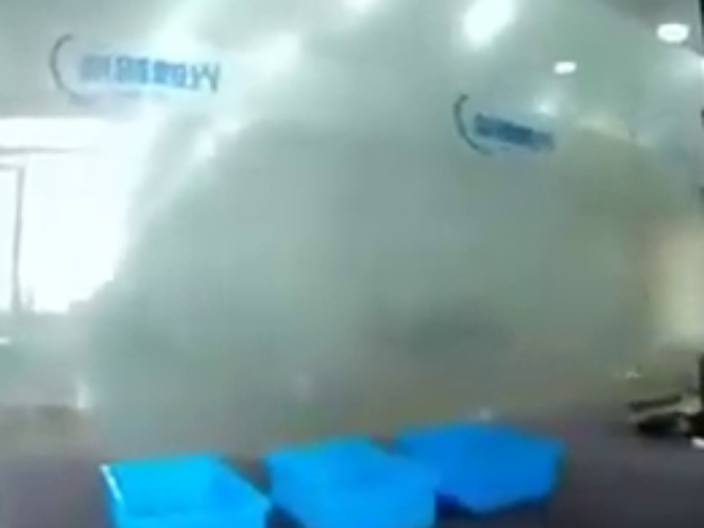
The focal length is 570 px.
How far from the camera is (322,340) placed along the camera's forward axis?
0.823 meters

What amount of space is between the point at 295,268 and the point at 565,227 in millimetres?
567

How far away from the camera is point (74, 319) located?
66.4 centimetres

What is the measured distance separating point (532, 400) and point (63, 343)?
810mm

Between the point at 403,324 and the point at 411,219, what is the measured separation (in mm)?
167

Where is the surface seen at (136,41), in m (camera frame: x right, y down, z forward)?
(-0.297, -0.314, 0.711)

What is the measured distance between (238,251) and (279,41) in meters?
0.321

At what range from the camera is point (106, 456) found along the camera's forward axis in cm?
67.0

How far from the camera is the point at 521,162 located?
102.3cm

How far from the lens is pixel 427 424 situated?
0.901 meters

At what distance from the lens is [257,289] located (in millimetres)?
781

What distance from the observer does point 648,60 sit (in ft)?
4.139

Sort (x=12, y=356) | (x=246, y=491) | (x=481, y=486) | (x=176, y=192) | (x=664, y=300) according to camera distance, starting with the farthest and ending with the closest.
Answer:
(x=664, y=300) > (x=176, y=192) > (x=12, y=356) > (x=481, y=486) > (x=246, y=491)

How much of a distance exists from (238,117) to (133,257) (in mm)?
241

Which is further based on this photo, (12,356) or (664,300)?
(664,300)

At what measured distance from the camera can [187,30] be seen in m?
0.745

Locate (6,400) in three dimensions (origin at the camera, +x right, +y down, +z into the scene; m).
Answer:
(-0.441, 0.154, 0.614)

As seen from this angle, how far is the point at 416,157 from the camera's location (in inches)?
35.91

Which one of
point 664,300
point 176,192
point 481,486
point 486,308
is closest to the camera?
point 481,486

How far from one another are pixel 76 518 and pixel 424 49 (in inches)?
33.80

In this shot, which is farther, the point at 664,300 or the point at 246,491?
the point at 664,300

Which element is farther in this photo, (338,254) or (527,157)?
(527,157)

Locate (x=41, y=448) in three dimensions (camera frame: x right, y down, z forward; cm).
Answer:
(-40.4, 22.1, 63.0)
